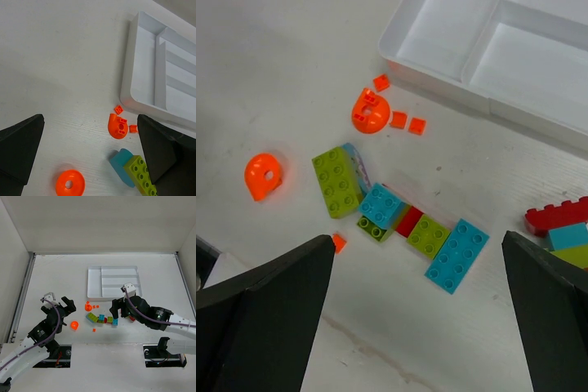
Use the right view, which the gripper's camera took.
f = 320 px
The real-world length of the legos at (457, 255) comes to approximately 2.5 inches.
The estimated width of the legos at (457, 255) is 1.2 inches.
